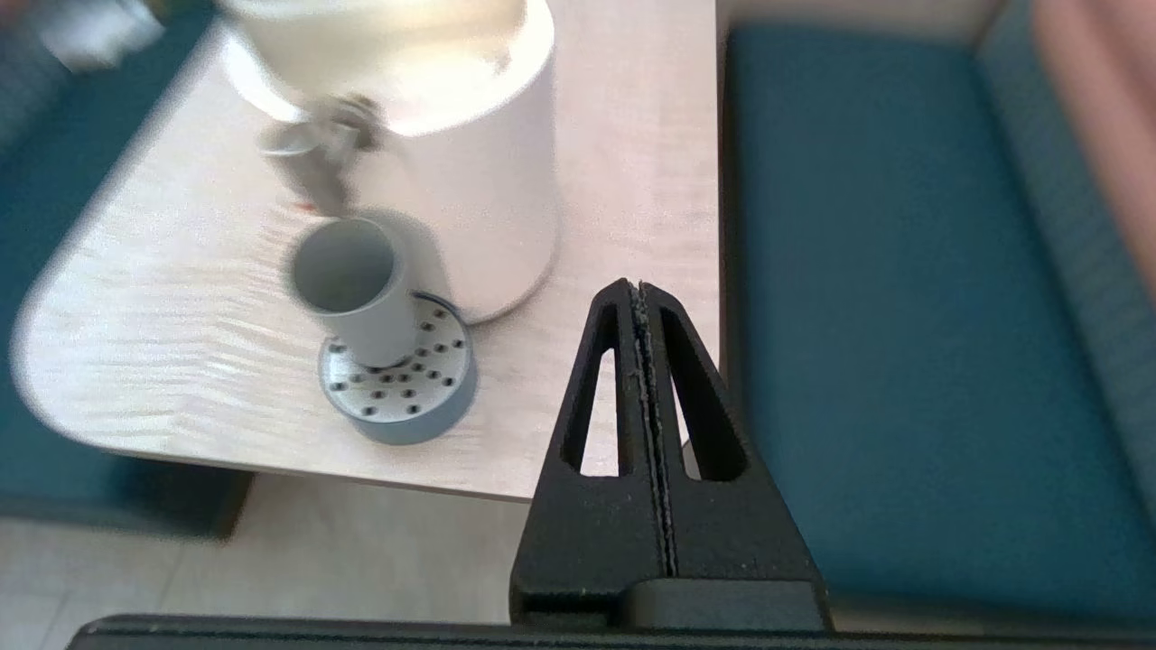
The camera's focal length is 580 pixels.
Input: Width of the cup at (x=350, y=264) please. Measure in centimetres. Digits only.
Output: 7.4
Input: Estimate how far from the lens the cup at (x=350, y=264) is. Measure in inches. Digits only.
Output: 16.2
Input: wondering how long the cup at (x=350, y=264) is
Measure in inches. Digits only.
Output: 4.2
